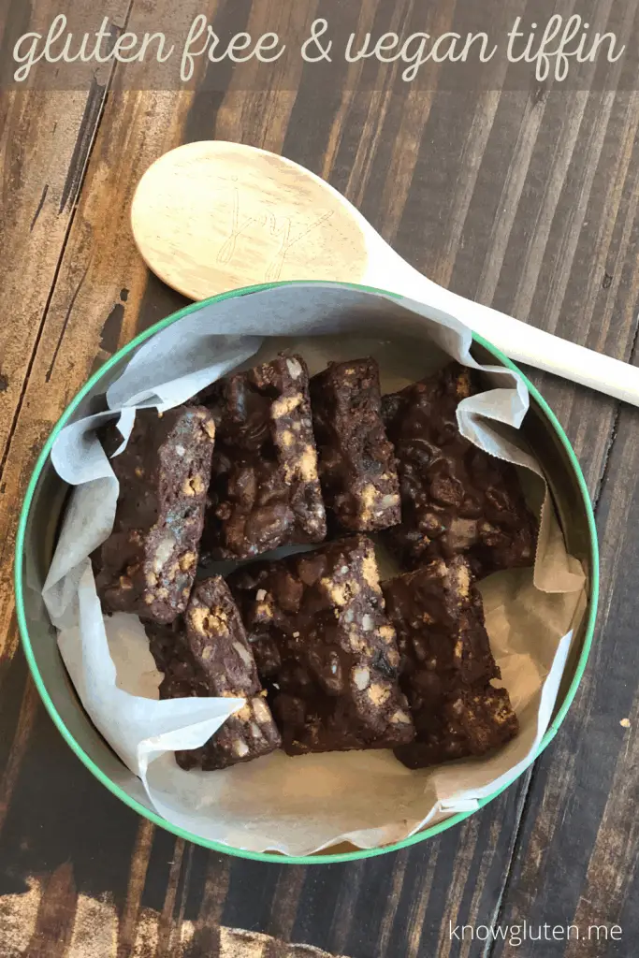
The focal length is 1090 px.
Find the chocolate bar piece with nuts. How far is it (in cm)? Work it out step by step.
Pixel: (156, 514)
Edges: (137, 613), (177, 406)
Span in the image = √((177 − 137)² + (613 − 406)²) = 211 px
Physical span ≈ 7.3 cm
Distance = focal length × physical span ÷ span in the image = 1090 × 7.3 ÷ 211 = 37.7 cm
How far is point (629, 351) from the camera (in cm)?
44.0
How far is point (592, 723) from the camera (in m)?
0.430
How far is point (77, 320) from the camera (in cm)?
42.7
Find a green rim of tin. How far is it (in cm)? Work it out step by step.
Pixel: (268, 854)
Edges: (19, 533), (580, 677)
Span in the image = √((580 − 19)² + (677 − 533)²) = 579 px
Physical span ≈ 19.2 cm
Distance = focal length × physical span ÷ span in the image = 1090 × 19.2 ÷ 579 = 36.1 cm
